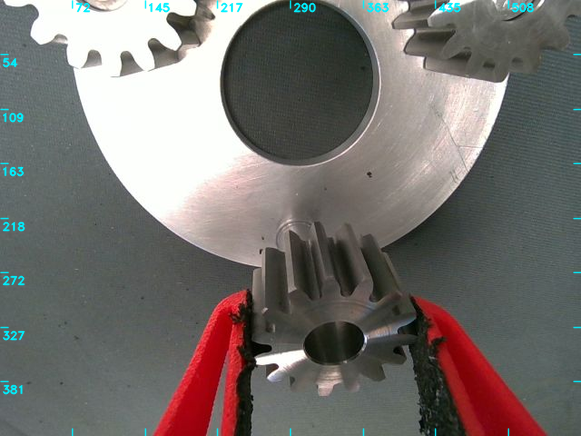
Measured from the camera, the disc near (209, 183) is 12.3 centimetres away.
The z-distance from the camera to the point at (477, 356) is 7.0 centimetres.
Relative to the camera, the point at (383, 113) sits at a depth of 11.7 centimetres.
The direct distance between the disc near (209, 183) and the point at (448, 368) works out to 9.1 centimetres.
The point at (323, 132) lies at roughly 12.4 centimetres from the camera.
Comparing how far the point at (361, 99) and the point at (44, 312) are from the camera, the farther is the point at (44, 312).
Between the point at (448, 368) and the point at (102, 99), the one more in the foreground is the point at (448, 368).
